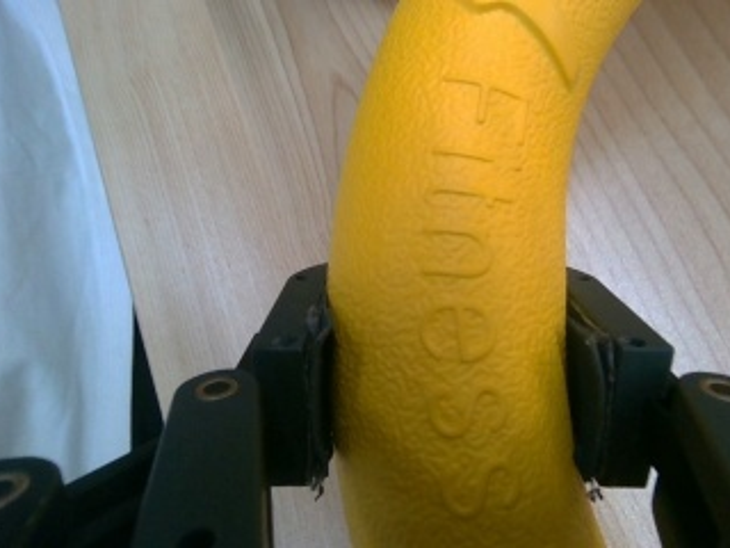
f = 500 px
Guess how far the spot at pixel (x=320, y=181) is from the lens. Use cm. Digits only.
17.9
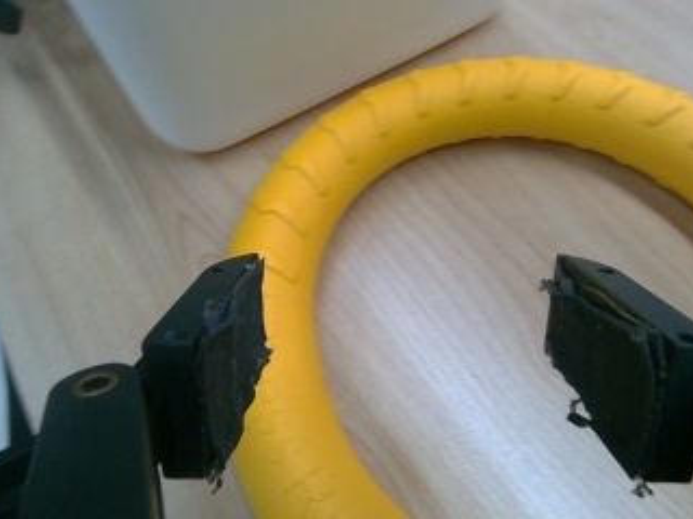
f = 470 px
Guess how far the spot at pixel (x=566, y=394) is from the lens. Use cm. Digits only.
20.1
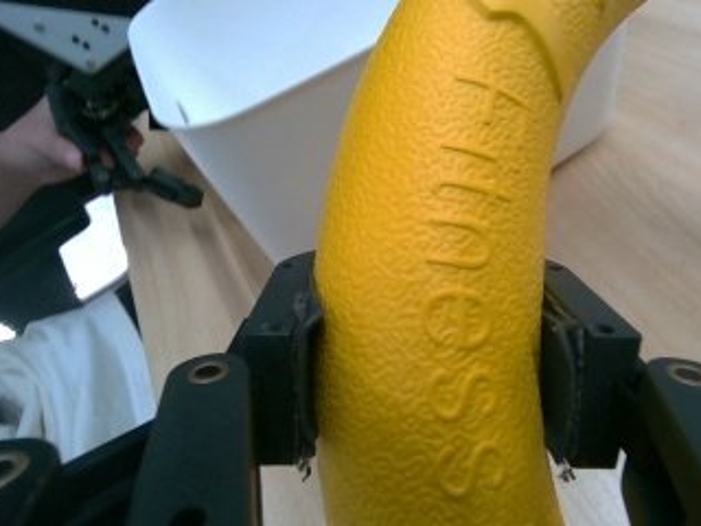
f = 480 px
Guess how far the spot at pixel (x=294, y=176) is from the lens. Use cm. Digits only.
22.1
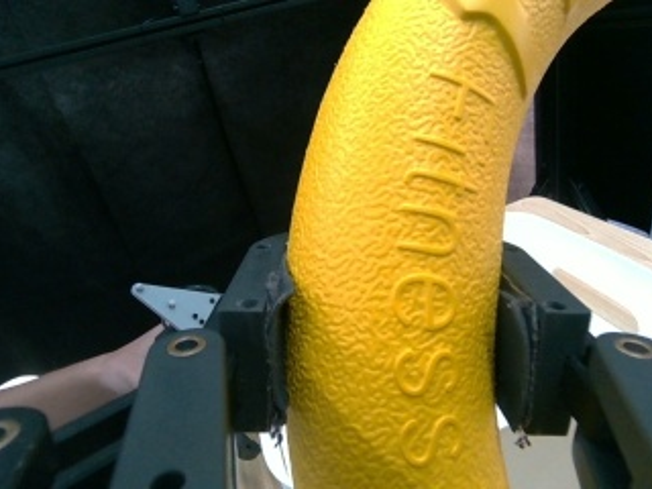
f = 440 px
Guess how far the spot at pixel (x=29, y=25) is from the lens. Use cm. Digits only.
98.7
